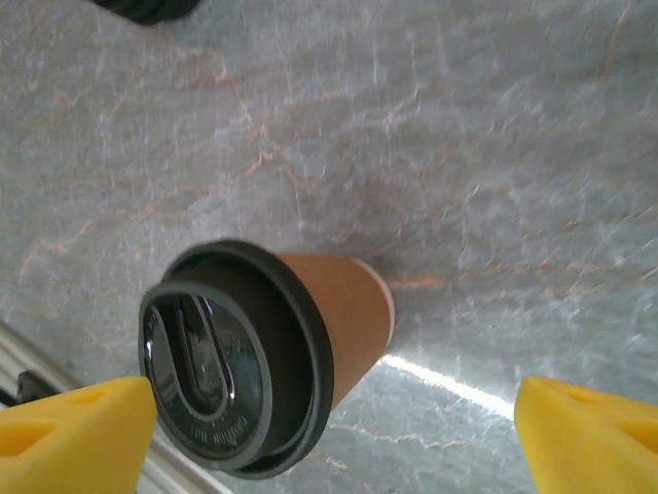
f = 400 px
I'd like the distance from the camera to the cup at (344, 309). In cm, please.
That's 15.6 cm.

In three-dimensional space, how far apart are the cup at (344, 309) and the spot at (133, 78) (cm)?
roughly 28.6 cm

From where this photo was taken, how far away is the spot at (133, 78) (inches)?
It's 12.8 in away.

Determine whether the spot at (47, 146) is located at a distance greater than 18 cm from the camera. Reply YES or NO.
YES

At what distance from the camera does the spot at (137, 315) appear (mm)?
Depth: 339 mm.

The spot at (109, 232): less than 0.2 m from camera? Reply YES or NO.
NO

